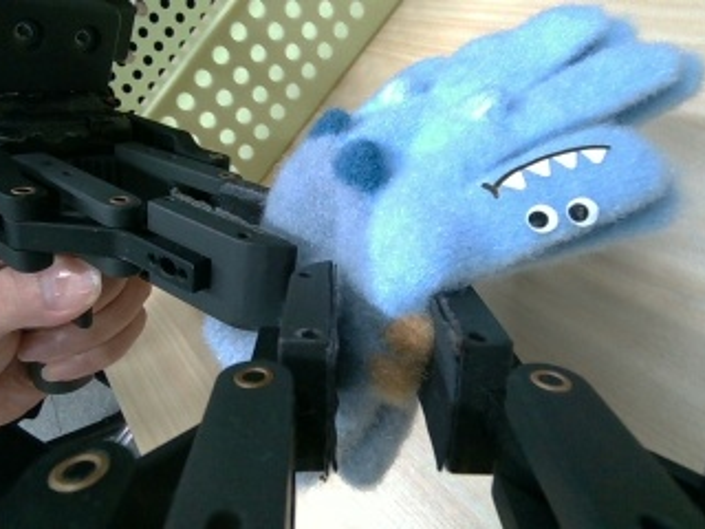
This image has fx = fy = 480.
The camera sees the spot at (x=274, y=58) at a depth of 25.9 cm.
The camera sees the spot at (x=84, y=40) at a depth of 16.2 cm.
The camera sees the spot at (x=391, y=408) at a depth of 8.9 cm.
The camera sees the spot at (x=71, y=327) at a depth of 17.4 cm.
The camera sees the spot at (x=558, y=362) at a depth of 16.2 cm.
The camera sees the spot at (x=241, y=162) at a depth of 27.7 cm.
